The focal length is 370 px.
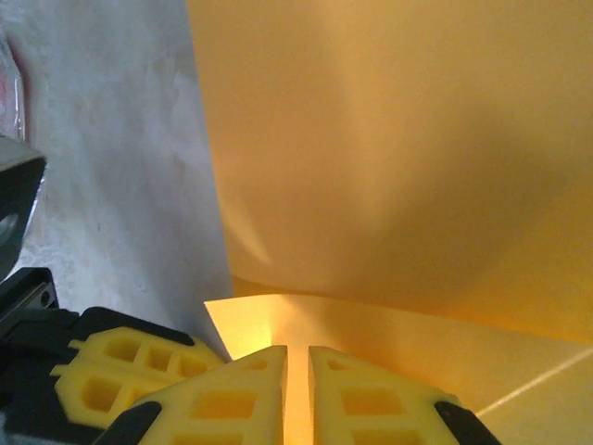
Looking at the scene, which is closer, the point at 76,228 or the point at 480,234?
the point at 480,234

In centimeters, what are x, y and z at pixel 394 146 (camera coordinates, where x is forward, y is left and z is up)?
(7.8, -2.1, 1.7)

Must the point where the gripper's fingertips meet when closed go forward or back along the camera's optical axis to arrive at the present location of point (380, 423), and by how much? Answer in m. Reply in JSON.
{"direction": "back", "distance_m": 0.035}

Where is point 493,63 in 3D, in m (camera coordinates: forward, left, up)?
(0.063, -0.034, 0.028)

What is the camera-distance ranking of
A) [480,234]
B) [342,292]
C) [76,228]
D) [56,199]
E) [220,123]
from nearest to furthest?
1. [480,234]
2. [342,292]
3. [220,123]
4. [76,228]
5. [56,199]

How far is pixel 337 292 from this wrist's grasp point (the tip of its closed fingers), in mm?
21

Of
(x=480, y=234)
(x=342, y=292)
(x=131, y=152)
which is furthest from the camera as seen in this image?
(x=131, y=152)

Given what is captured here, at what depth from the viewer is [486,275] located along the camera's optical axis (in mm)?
69

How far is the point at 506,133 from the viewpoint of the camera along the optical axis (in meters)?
0.063

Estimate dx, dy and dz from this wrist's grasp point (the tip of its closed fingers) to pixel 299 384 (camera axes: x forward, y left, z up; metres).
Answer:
(0.017, 0.000, -0.013)

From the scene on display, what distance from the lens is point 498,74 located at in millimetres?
62

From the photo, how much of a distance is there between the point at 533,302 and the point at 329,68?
6.5cm

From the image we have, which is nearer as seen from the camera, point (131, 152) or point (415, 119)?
point (415, 119)

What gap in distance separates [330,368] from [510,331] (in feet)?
0.118

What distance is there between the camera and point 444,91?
6.9 cm

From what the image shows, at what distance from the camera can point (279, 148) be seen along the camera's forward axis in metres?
0.101

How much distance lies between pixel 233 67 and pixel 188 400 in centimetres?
9.0

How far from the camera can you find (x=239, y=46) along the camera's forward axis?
10.5 cm

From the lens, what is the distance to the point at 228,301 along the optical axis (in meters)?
0.124

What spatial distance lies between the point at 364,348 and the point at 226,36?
0.097m

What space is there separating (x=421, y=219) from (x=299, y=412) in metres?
0.074

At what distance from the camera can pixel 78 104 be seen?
7.94 inches

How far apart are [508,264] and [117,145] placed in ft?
0.561

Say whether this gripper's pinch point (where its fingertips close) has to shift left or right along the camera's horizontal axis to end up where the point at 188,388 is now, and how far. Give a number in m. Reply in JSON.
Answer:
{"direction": "left", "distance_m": 0.021}

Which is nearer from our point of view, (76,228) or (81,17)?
(81,17)

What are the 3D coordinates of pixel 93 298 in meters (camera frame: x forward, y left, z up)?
(0.240, 0.135, -0.048)

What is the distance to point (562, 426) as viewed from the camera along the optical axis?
65 mm
